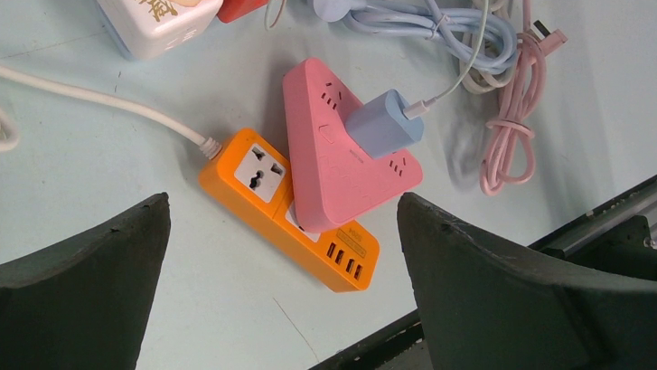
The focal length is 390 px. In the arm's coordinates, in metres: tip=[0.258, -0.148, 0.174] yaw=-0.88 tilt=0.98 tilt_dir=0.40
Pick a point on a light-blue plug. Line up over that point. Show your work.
Light-blue plug: at (379, 126)
Going straight down, the gripper lands at: (209, 189)
Gap right in the image: about 0.116 m
Gap up in the image: about 0.045 m
Image right, in the arm's axes = (cos(yaw), sin(yaw)) = (cos(-0.88), sin(-0.88)) = (0.637, -0.771)
Image up, in the arm's axes = (-sin(yaw), cos(yaw)) = (0.771, 0.637)
Move = gap right * image right + gap up * image up = 0.116 * (0.637, -0.771) + 0.045 * (0.771, 0.637) = (0.109, -0.061) m
Target = tip + move = (0.258, -0.148) + (0.109, -0.061) = (0.367, -0.209) m
Length of the move = sqrt(0.109^2 + (-0.061)^2) = 0.125 m
Already lined up (within 0.02 m)? 0.125 >= 0.02, so no
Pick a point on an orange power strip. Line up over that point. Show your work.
Orange power strip: at (246, 179)
Going straight down, the gripper lands at: (209, 189)
Gap right in the image: about 0.024 m
Gap up in the image: about 0.006 m
Image right, in the arm's axes = (cos(yaw), sin(yaw)) = (cos(-0.88), sin(-0.88)) = (0.637, -0.771)
Image up, in the arm's axes = (-sin(yaw), cos(yaw)) = (0.771, 0.637)
Move = gap right * image right + gap up * image up = 0.024 * (0.637, -0.771) + 0.006 * (0.771, 0.637) = (0.020, -0.015) m
Target = tip + move = (0.258, -0.148) + (0.020, -0.015) = (0.278, -0.163) m
Length of the move = sqrt(0.020^2 + (-0.015)^2) = 0.025 m
Already lined up (within 0.02 m)? 0.025 >= 0.02, so no
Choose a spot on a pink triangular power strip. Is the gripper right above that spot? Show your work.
Pink triangular power strip: at (344, 182)
Going straight down, the gripper lands at: (209, 189)
Gap right in the image: about 0.094 m
Gap up in the image: about 0.004 m
Image right, in the arm's axes = (cos(yaw), sin(yaw)) = (cos(-0.88), sin(-0.88)) = (0.637, -0.771)
Image up, in the arm's axes = (-sin(yaw), cos(yaw)) = (0.771, 0.637)
Move = gap right * image right + gap up * image up = 0.094 * (0.637, -0.771) + 0.004 * (0.771, 0.637) = (0.063, -0.070) m
Target = tip + move = (0.258, -0.148) + (0.063, -0.070) = (0.321, -0.218) m
Length of the move = sqrt(0.063^2 + (-0.070)^2) = 0.094 m
Lined up (within 0.02 m)? 0.094 >= 0.02, so no
